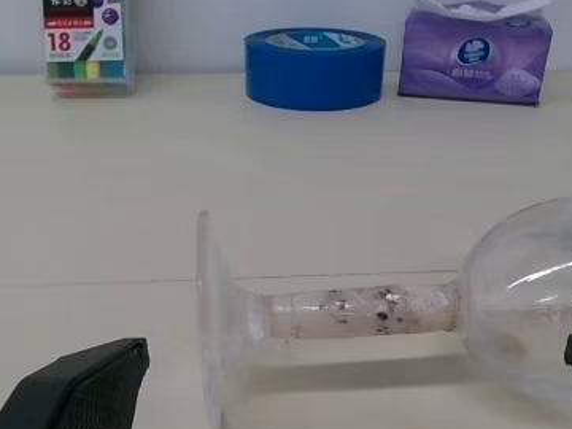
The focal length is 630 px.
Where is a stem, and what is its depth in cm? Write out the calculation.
Position in the image: (383, 310)
Edges: (269, 318), (456, 306)
Size in the image = √((456 − 269)² + (318 − 306)²) = 187 px
Real size ≈ 6.5 cm
Depth = focal length × real size / size in the image = 630 × 6.5 / 187 = 21.9 cm
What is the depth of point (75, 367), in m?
0.08
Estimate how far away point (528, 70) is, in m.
0.52
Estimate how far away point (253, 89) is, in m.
0.53
